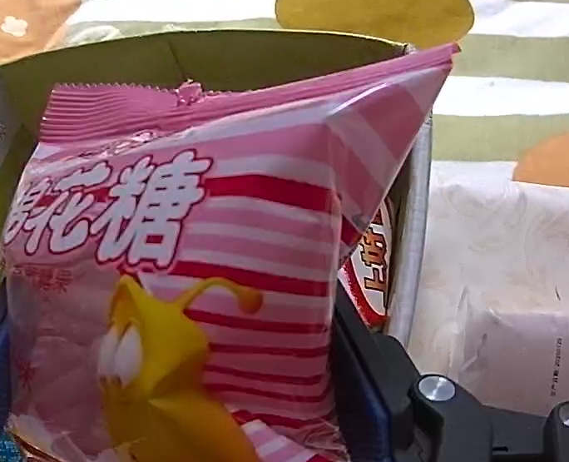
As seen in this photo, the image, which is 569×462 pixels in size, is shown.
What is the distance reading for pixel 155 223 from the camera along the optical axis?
0.086m

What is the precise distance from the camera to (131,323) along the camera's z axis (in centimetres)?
8.2

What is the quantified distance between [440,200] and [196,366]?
0.245 meters

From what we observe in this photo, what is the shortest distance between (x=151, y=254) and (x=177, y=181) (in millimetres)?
13

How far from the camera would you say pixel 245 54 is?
0.232 meters

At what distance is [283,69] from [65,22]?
0.651 m

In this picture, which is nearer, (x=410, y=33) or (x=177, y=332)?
(x=177, y=332)

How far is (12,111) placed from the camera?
0.274 metres

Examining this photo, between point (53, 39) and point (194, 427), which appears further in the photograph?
point (53, 39)

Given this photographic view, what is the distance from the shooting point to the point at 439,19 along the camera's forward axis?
56.9cm

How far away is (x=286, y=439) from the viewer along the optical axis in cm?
8.7

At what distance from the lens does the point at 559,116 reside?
462 mm

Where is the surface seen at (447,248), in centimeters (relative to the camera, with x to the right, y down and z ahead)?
(9.5, 1.2, 28.7)

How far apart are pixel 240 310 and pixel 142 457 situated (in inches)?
1.32

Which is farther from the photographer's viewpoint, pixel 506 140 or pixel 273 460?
pixel 506 140

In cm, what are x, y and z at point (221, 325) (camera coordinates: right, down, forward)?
(-1.0, 1.6, 8.3)

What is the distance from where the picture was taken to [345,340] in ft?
0.316

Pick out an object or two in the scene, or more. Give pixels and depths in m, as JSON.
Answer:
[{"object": "pink-and-red striped snack bag", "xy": [192, 306], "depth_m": 0.082}]
